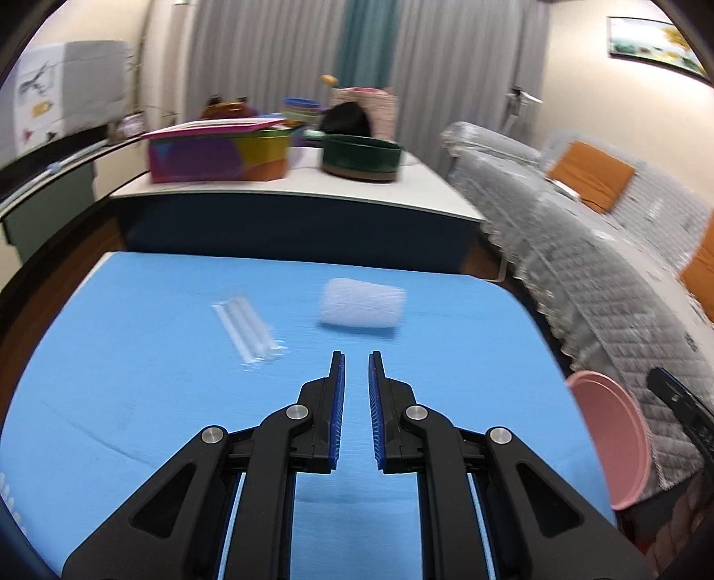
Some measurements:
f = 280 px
Before I do anything, I need to know how wide the white foam sleeve at 362,303 is. Give it in centimetres.
About 5.0 cm.
How long is the white foam sleeve at 362,303 from one end to the other in centimetres?
About 8.5 cm.
What distance separates the white foam sleeve at 362,303 from the camera in centimetres?
About 28.2 cm.
